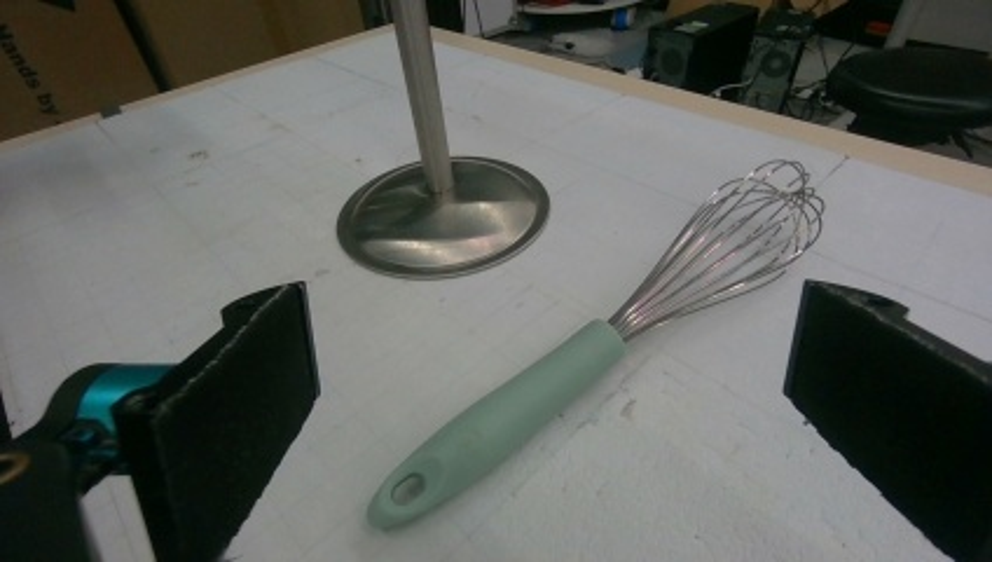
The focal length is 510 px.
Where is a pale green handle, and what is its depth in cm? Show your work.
Location: (469, 446)
Endpoints: (371, 520), (616, 336)
Apparent size = √((616 - 371)² + (520 - 336)²) = 306 px
Actual size ≈ 12.7 cm
Distance from the camera = focal length × actual size / apparent size = 510 × 12.7 / 306 = 21.2 cm
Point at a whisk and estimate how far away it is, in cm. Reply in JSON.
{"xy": [749, 232], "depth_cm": 31.3}
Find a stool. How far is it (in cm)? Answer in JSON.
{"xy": [913, 92], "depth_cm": 90.9}
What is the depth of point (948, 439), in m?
0.06
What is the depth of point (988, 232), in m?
0.30
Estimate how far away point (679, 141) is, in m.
0.41
